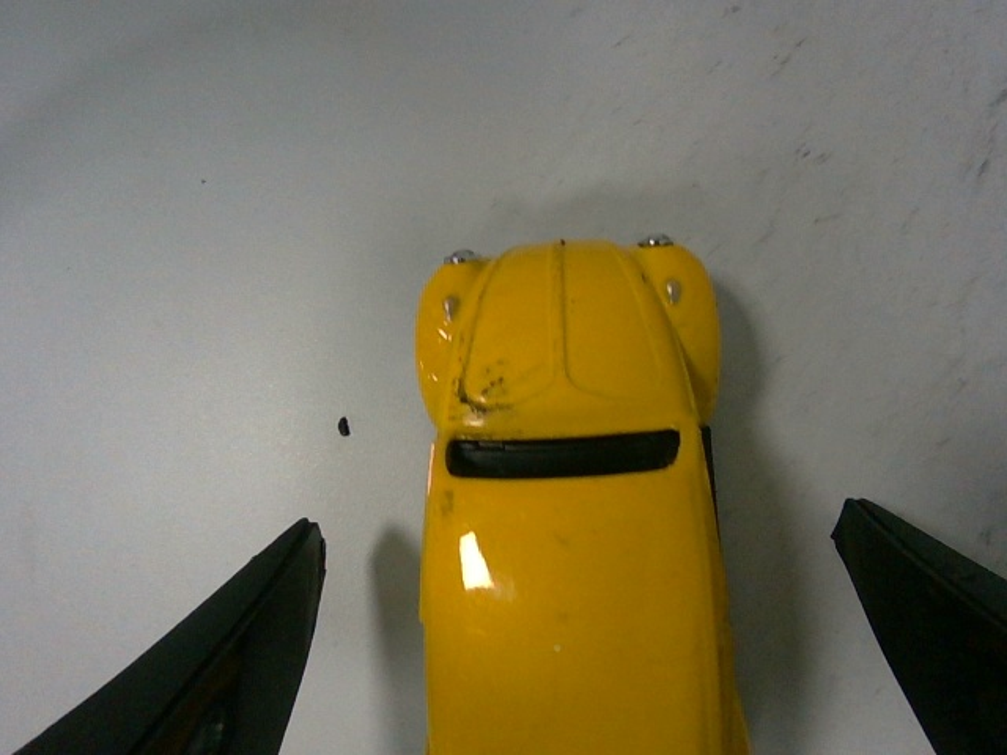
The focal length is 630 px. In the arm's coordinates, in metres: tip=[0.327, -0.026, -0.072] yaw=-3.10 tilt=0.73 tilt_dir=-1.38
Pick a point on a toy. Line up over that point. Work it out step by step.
Toy: at (567, 504)
Going straight down, the gripper lands at: (553, 525)
Offset right in the image ≈ 0.003 m
Offset up in the image ≈ 0.004 m
Image right, in the arm's axes = (cos(yaw), sin(yaw)) = (cos(-3.10), sin(-3.10)) = (-0.999, -0.042)
Image up, in the arm's axes = (-sin(yaw), cos(yaw)) = (0.042, -0.999)
Move = offset right · image right + offset up · image up = 0.003 · (-0.999, -0.042) + 0.004 · (0.042, -0.999) = (-0.003, -0.004) m
Goal = tip + move = (0.327, -0.026) + (-0.003, -0.004) = (0.324, -0.030) m
Length of the move = √((-0.003)² + (-0.004)²) = 0.005 m
Already lined up (within 0.02 m)? 0.005 < 0.02, so yes
